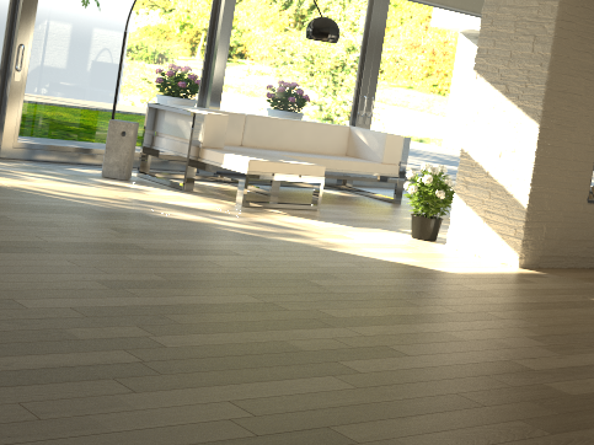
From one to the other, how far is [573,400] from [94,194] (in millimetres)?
4702

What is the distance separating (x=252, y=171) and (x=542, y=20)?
258cm

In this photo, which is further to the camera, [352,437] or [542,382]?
[542,382]

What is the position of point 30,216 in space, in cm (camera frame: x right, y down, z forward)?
(-154, -4, 660)

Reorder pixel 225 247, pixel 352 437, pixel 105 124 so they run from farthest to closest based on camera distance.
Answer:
1. pixel 105 124
2. pixel 225 247
3. pixel 352 437

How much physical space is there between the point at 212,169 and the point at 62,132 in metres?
1.65

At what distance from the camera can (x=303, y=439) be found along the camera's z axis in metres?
3.25

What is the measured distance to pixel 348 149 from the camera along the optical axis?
10.6 m

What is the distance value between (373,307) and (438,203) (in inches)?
108

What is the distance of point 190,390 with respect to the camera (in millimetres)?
3587

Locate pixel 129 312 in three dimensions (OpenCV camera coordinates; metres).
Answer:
(-0.66, 0.36, 4.53)

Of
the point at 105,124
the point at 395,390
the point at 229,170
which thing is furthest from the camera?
the point at 105,124

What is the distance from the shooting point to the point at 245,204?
27.8 ft

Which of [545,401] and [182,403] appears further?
[545,401]

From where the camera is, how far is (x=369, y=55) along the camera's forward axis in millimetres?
11403

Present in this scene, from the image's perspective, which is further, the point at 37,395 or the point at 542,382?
the point at 542,382

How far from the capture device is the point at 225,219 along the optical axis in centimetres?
765

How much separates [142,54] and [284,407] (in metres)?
6.91

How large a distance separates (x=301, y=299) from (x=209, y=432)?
6.82 feet

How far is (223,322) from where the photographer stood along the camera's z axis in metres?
4.57

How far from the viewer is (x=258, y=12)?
10.5 meters

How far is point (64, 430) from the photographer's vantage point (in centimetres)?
308

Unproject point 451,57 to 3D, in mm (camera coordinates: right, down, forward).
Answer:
(1754, -1874, 12202)
